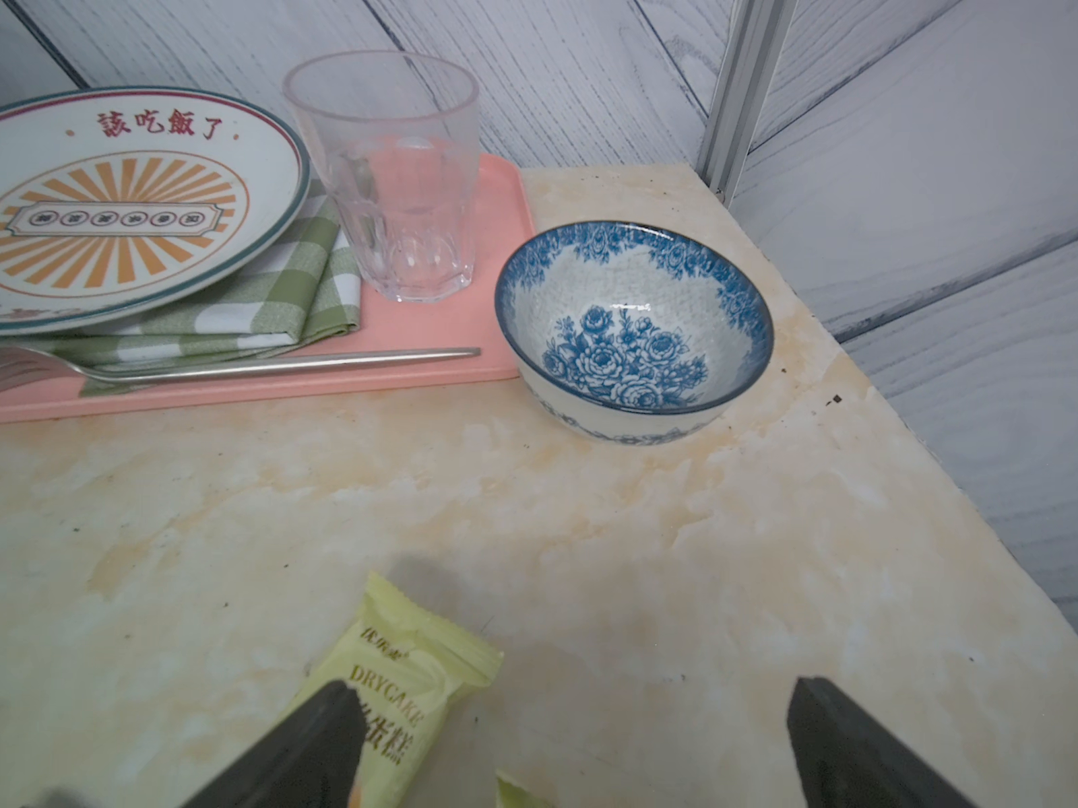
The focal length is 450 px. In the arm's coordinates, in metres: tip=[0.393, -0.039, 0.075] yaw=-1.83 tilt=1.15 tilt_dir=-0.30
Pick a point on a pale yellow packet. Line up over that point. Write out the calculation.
Pale yellow packet: at (403, 670)
Spot straight below the gripper: (579, 727)
Error right in the image ≈ -0.054 m
Error up in the image ≈ 0.011 m
Image right, in the arm's axes = (cos(yaw), sin(yaw)) = (cos(-1.83), sin(-1.83)) = (-0.256, -0.967)
Image up, in the arm's axes = (-sin(yaw), cos(yaw)) = (0.967, -0.256)
Move = error right × image right + error up × image up = -0.054 × (-0.256, -0.967) + 0.011 × (0.967, -0.256) = (0.024, 0.049) m
Goal = tip + move = (0.393, -0.039) + (0.024, 0.049) = (0.417, 0.010) m
Distance to move = √(0.024² + 0.049²) = 0.055 m
Lined up before the move (within 0.02 m)? 0.055 ≥ 0.02, so no
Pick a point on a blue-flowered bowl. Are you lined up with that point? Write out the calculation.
Blue-flowered bowl: at (635, 329)
Spot straight below the gripper: (579, 727)
Error right in the image ≈ 0.024 m
Error up in the image ≈ 0.158 m
Image right, in the arm's axes = (cos(yaw), sin(yaw)) = (cos(-1.83), sin(-1.83)) = (-0.256, -0.967)
Image up, in the arm's axes = (-sin(yaw), cos(yaw)) = (0.967, -0.256)
Move = error right × image right + error up × image up = 0.024 × (-0.256, -0.967) + 0.158 × (0.967, -0.256) = (0.147, -0.064) m
Goal = tip + move = (0.393, -0.039) + (0.147, -0.064) = (0.540, -0.103) m
Distance to move = √(0.147² + (-0.064)²) = 0.160 m
Lined up (within 0.02 m)? 0.160 ≥ 0.02, so no
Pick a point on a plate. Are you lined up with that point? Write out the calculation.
Plate: at (104, 203)
Spot straight below the gripper: (579, 727)
Error right in the image ≈ -0.267 m
Error up in the image ≈ 0.221 m
Image right, in the arm's axes = (cos(yaw), sin(yaw)) = (cos(-1.83), sin(-1.83)) = (-0.256, -0.967)
Image up, in the arm's axes = (-sin(yaw), cos(yaw)) = (0.967, -0.256)
Move = error right × image right + error up × image up = -0.267 × (-0.256, -0.967) + 0.221 × (0.967, -0.256) = (0.282, 0.202) m
Goal = tip + move = (0.393, -0.039) + (0.282, 0.202) = (0.675, 0.163) m
Distance to move = √(0.282² + 0.202²) = 0.347 m
Lined up (within 0.02 m)? 0.347 ≥ 0.02, so no
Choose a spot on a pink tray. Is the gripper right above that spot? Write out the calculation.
Pink tray: at (495, 209)
Spot straight below the gripper: (579, 727)
Error right in the image ≈ -0.062 m
Error up in the image ≈ 0.284 m
Image right, in the arm's axes = (cos(yaw), sin(yaw)) = (cos(-1.83), sin(-1.83)) = (-0.256, -0.967)
Image up, in the arm's axes = (-sin(yaw), cos(yaw)) = (0.967, -0.256)
Move = error right × image right + error up × image up = -0.062 × (-0.256, -0.967) + 0.284 × (0.967, -0.256) = (0.290, -0.013) m
Goal = tip + move = (0.393, -0.039) + (0.290, -0.013) = (0.683, -0.052) m
Distance to move = √(0.290² + (-0.013)²) = 0.290 m
Lined up (within 0.02 m)? 0.290 ≥ 0.02, so no
